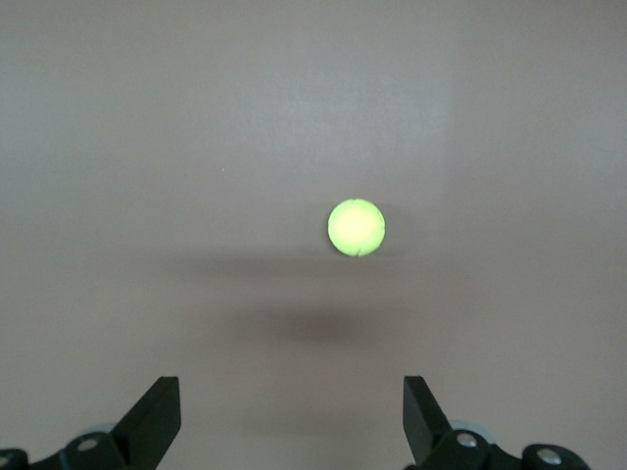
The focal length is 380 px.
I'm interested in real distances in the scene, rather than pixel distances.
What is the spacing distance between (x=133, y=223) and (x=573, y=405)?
2.111 ft

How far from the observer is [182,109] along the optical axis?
44.9 cm

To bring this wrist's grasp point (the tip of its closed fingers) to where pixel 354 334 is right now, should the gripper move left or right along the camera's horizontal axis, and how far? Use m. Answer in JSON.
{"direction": "right", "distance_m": 0.061}

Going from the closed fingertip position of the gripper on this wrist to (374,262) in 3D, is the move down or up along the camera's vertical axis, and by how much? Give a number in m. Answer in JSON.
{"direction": "up", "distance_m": 0.032}

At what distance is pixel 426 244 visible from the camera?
487mm

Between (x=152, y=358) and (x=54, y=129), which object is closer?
(x=54, y=129)

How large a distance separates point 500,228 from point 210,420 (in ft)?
1.535

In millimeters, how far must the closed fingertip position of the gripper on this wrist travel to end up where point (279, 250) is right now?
328

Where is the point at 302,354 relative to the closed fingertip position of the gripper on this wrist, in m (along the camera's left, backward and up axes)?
(0.009, -0.349, -0.094)

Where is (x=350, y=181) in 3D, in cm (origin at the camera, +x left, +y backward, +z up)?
(-4.1, -46.9, 7.1)

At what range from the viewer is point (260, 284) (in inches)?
19.48

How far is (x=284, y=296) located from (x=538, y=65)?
16.36 inches

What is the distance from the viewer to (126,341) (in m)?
0.506

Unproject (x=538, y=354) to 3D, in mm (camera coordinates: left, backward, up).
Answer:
(-303, -514, -158)

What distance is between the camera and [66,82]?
0.442 m

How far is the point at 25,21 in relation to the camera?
0.430 m

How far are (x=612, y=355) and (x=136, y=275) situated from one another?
25.51 inches

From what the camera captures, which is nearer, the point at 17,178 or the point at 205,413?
the point at 17,178

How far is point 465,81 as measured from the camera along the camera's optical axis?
44.5 centimetres

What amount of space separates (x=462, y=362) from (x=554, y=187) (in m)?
0.257

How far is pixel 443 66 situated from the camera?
1.448ft

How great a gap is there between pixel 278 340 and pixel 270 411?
107 millimetres

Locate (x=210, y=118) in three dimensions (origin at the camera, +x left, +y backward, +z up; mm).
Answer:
(127, -452, 144)

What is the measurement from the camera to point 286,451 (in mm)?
537
